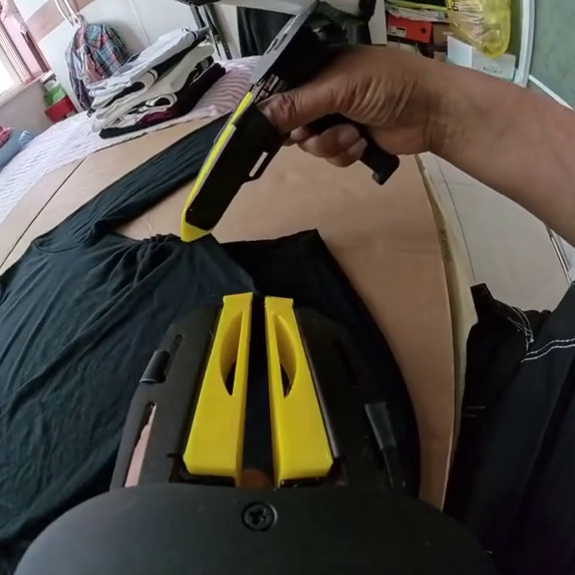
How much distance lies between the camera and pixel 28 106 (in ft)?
5.21

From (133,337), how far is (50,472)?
173mm

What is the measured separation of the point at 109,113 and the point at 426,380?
1008mm

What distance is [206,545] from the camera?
3.8cm

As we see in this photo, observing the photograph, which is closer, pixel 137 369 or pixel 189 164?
pixel 137 369

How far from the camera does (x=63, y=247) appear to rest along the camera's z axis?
1.283 feet

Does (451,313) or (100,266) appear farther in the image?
(100,266)

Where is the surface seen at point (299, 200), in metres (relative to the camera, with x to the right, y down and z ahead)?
(0.016, -0.109, 0.346)

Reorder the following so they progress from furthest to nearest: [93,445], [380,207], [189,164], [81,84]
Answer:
[81,84]
[189,164]
[380,207]
[93,445]

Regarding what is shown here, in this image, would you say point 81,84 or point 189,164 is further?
point 81,84

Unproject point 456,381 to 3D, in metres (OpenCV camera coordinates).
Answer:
(0.144, 0.077, 0.209)

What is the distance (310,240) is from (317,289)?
5.8 cm

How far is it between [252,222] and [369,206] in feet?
0.47

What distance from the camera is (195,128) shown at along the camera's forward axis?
538 millimetres

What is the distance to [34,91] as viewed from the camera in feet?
5.20

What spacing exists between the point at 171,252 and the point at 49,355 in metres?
0.21

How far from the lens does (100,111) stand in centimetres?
65.8

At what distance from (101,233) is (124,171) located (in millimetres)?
223

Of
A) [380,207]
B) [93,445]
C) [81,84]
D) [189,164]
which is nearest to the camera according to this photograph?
[93,445]

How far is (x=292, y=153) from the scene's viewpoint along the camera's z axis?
1.357ft

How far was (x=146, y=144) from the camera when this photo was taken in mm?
565

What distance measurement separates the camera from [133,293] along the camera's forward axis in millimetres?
275

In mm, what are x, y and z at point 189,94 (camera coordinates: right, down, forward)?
(-282, -593, 715)
